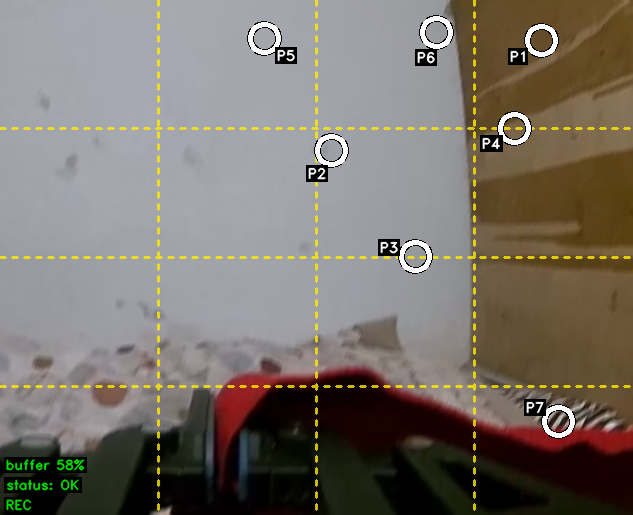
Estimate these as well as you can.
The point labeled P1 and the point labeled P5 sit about 0.92 m from each other.
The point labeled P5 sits 1.79 m from the camera.
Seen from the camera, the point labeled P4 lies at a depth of 1.59 m.
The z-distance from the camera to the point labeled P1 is 1.39 m.
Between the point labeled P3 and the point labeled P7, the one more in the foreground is the point labeled P7.
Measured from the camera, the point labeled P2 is 1.83 m away.
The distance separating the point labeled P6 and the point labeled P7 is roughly 1.49 m.
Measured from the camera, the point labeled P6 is 1.91 m away.
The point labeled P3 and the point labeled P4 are 0.55 m apart.
